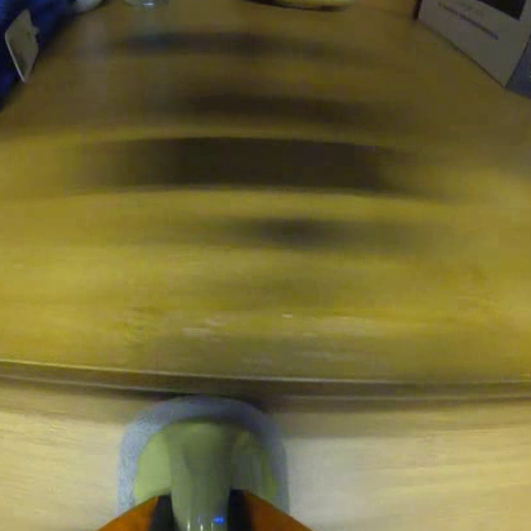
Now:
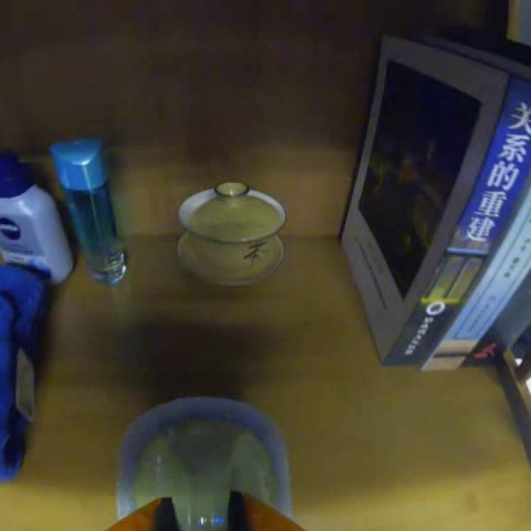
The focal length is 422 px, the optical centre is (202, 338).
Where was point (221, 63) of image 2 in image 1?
out of view
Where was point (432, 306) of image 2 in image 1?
out of view
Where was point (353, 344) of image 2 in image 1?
[464, 74]
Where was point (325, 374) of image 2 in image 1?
[443, 83]
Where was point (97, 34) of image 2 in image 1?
out of view
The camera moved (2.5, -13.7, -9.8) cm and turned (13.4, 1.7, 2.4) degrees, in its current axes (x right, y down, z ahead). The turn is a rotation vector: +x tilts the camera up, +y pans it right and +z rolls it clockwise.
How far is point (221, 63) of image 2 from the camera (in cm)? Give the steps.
In image 1: out of view, so can't triangulate
Depth by eye ≈ 23.5 cm
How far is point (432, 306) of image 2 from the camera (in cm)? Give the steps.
In image 1: out of view, so can't triangulate
Depth by eye ≈ 21.8 cm
